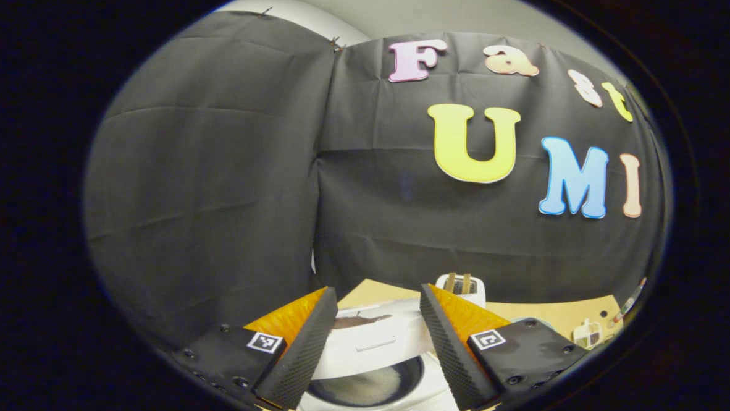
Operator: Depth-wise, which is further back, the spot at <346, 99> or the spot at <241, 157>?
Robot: The more distant is the spot at <346, 99>.
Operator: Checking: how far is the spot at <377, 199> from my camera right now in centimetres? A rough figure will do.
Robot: Somewhere near 79 centimeters.
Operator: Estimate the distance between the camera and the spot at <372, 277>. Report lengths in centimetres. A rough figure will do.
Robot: The spot at <372, 277> sits about 84 centimeters away.
